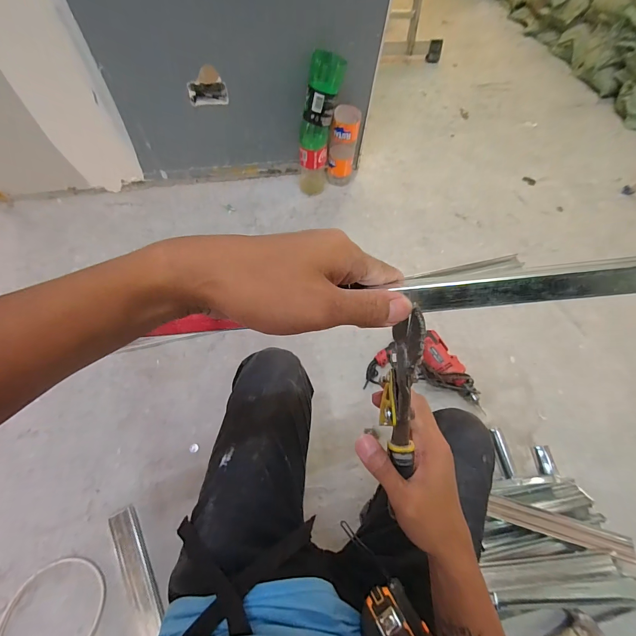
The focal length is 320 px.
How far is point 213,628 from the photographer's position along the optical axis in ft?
1.233

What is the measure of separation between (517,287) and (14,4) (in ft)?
4.051

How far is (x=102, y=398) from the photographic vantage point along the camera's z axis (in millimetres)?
841

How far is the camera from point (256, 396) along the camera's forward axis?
19.80 inches

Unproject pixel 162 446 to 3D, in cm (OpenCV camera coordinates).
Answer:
(-39.1, 32.2, 79.3)

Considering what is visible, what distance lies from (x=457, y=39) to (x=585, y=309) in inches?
62.89

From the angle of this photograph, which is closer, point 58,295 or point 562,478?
point 58,295

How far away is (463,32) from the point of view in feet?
5.630

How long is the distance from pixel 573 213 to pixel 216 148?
1342 millimetres

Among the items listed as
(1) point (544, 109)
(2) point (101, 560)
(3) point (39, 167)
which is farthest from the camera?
(1) point (544, 109)

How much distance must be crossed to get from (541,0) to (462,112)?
94.6cm

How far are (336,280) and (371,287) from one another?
43mm

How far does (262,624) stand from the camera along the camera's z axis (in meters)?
0.372

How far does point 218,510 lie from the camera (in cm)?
43.6

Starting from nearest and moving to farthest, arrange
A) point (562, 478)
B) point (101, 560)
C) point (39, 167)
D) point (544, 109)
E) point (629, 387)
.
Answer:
point (101, 560), point (562, 478), point (629, 387), point (39, 167), point (544, 109)

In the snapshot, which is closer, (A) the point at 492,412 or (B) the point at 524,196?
(A) the point at 492,412

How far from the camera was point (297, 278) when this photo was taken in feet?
0.537

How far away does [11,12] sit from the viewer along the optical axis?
753mm

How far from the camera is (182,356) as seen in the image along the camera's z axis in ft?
2.942

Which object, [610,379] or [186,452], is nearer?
[186,452]

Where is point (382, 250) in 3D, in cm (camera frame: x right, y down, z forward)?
(22.3, -23.4, 109.8)

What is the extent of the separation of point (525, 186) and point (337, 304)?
58.23 inches

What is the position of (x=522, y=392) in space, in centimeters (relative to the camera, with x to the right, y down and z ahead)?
(59.1, 21.4, 91.3)
